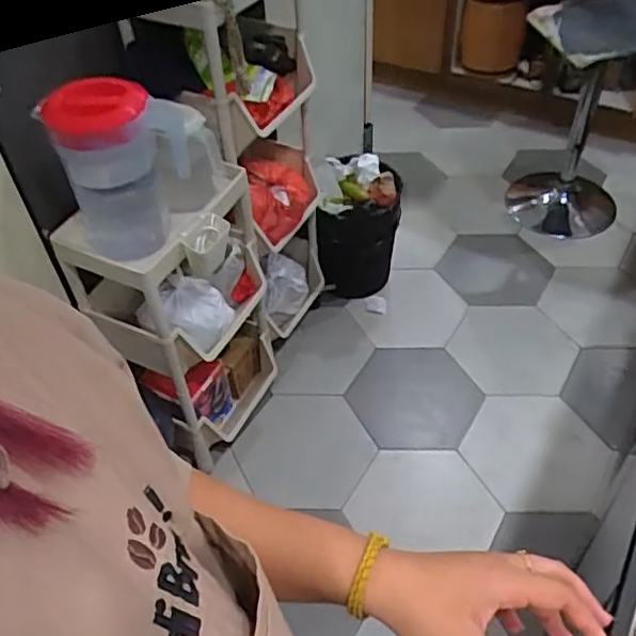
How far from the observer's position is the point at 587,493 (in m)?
1.430

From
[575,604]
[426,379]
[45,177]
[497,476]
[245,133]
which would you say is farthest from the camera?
[426,379]

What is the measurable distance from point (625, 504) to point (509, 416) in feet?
1.167

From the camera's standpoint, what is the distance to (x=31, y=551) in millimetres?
208

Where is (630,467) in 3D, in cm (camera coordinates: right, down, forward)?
(65.8, 31.6, 135.3)

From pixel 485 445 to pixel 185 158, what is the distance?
0.973 metres

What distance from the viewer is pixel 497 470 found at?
1541 mm

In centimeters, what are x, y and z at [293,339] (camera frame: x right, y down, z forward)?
(-7.0, 6.4, 187.6)

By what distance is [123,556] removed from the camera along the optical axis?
0.238 meters

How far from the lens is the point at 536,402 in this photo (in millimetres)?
1627

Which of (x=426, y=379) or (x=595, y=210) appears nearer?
(x=426, y=379)

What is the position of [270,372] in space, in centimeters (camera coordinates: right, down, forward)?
(-12.5, 14.5, 169.1)

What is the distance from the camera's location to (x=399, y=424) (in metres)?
1.658

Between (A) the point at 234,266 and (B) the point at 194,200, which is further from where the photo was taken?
(A) the point at 234,266

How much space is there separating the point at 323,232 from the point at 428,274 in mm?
425

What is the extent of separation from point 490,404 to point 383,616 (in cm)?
129.4

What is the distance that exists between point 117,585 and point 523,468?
1.434 meters

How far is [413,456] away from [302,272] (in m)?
0.620

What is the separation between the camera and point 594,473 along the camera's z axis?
1461mm

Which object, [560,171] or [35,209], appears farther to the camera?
[560,171]

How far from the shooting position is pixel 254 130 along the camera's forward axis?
1.388m

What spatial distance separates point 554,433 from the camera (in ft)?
5.082

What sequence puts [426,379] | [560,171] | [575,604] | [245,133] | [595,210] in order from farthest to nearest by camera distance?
1. [560,171]
2. [595,210]
3. [426,379]
4. [245,133]
5. [575,604]
